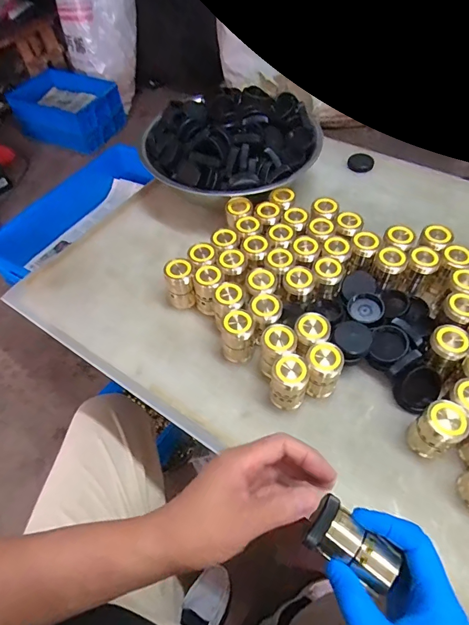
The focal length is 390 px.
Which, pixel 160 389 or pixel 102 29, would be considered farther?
pixel 102 29

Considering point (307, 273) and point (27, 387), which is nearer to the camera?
point (307, 273)

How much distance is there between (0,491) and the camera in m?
1.117

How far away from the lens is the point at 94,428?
63.0 centimetres

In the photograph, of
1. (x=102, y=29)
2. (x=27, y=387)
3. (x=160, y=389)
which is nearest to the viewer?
(x=160, y=389)

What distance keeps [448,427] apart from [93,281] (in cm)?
47.9

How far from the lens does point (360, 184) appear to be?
0.655 m

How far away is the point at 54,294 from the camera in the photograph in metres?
0.548

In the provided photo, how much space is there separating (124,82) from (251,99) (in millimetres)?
2109

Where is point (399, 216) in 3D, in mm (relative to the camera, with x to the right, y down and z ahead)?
(262, -153, 620)

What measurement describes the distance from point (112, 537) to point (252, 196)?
45.1cm

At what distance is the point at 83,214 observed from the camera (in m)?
1.091

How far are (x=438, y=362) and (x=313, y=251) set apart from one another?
0.196 meters

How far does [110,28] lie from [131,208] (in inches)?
77.84

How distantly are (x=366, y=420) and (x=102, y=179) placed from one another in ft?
3.276

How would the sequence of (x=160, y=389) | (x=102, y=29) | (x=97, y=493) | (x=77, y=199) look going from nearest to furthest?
(x=160, y=389) → (x=97, y=493) → (x=77, y=199) → (x=102, y=29)

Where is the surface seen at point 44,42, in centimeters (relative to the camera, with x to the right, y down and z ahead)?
(-110.3, -157.1, 227.4)

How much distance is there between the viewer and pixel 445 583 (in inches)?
10.96

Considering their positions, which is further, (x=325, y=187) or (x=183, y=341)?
(x=325, y=187)

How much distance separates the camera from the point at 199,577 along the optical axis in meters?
0.832

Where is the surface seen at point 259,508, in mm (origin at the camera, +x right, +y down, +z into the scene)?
(18, 141, 281)

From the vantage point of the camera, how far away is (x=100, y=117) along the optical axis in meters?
2.080

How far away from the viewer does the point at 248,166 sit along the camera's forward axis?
1.846 ft
